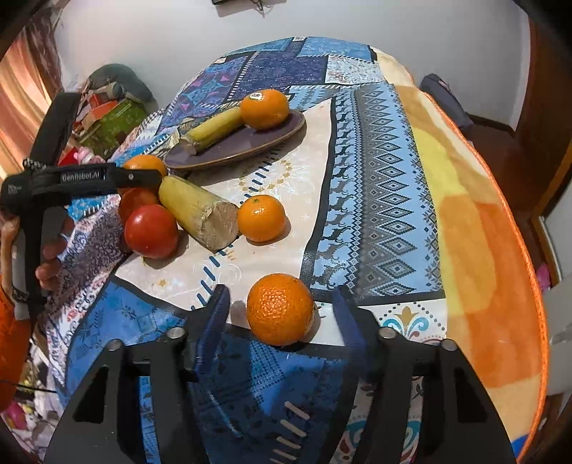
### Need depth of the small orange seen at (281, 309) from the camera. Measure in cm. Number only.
9.8

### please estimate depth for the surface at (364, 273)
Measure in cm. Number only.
12.3

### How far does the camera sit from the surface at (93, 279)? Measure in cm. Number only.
16.0

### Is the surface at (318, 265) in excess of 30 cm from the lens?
no

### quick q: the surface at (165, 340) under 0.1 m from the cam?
yes

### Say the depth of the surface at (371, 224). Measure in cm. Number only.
14.0

